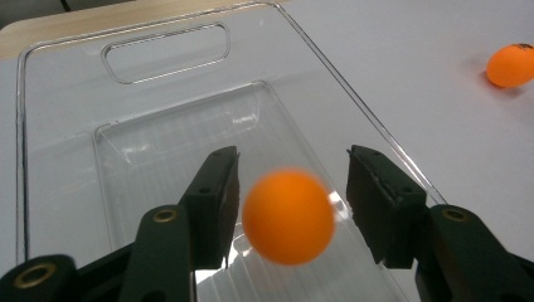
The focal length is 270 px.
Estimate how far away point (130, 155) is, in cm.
21.1
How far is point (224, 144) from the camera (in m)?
0.22
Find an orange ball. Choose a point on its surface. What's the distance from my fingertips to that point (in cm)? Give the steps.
Where the fingertips would meet: pixel (290, 169), depth ≈ 11.4 cm
Orange ball: pixel (510, 64), depth ≈ 25.1 cm
Forward = object depth - fingertip depth = 25.1 - 11.4 = 13.7 cm
Right of the fingertips ≈ 21.6 cm
Down from the fingertips ≈ -8.7 cm
Straight-line distance = √(forward² + right² + down²) = √(13.7² + 21.6² + (-8.7)²) = 27.0 cm
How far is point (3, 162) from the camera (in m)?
0.20
